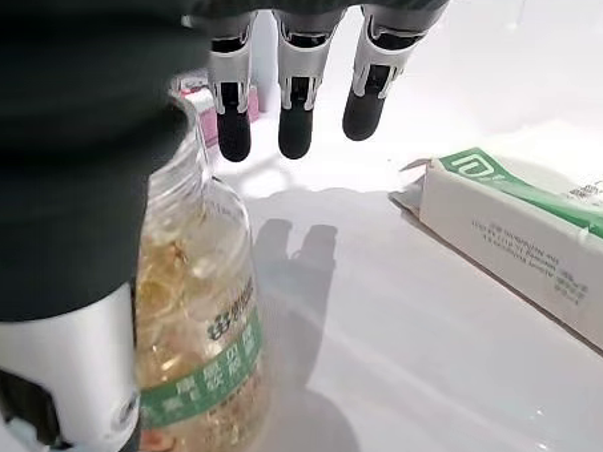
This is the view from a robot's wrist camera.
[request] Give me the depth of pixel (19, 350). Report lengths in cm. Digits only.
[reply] 5.2
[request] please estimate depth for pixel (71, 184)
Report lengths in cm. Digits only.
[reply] 4.6
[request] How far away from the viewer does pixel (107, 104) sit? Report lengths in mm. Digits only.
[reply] 44
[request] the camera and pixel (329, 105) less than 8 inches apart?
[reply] No
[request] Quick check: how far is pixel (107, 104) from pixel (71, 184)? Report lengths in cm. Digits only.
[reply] 1.0
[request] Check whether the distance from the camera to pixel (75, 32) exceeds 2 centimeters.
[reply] Yes
